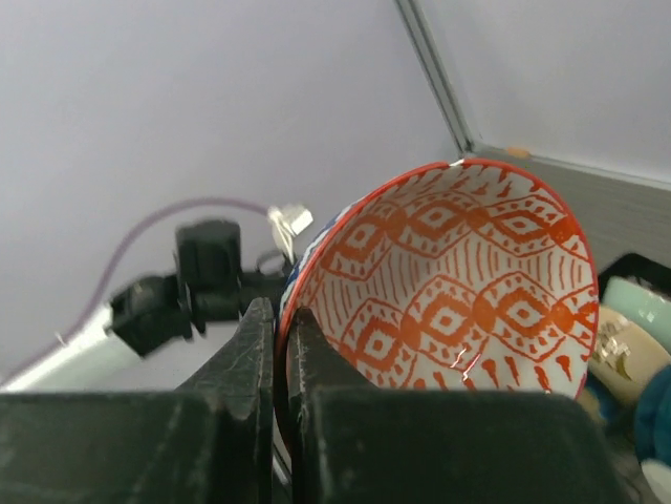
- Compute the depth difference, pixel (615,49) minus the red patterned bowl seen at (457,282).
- 45.3 centimeters
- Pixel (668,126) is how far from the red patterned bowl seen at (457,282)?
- 65.7 centimeters
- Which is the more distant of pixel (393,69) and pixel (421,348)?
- pixel (393,69)
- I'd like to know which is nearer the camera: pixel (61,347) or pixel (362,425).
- pixel (362,425)
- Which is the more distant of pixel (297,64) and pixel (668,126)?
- pixel (297,64)
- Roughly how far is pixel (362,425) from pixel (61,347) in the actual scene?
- 53.2 centimeters
